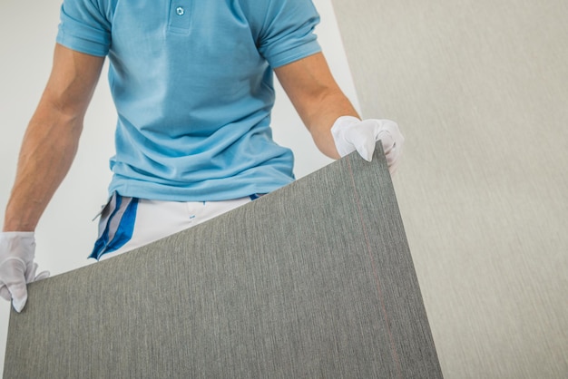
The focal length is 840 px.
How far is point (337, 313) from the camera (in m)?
1.37
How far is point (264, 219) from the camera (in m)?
1.47
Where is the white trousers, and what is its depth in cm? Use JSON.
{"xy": [171, 218], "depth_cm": 182.5}
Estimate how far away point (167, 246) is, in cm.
155.2
